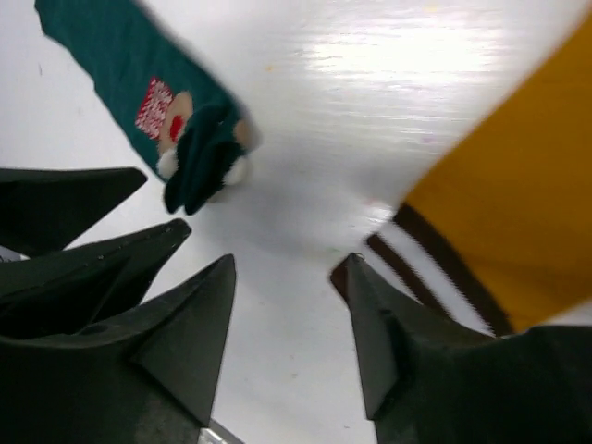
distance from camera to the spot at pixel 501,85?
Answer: 139 mm.
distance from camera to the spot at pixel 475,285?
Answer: 158 mm.
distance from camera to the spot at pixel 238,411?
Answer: 316 mm.
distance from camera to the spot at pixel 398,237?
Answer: 175 mm.
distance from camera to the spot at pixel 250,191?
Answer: 236 mm.
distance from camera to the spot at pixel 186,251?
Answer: 297 mm.
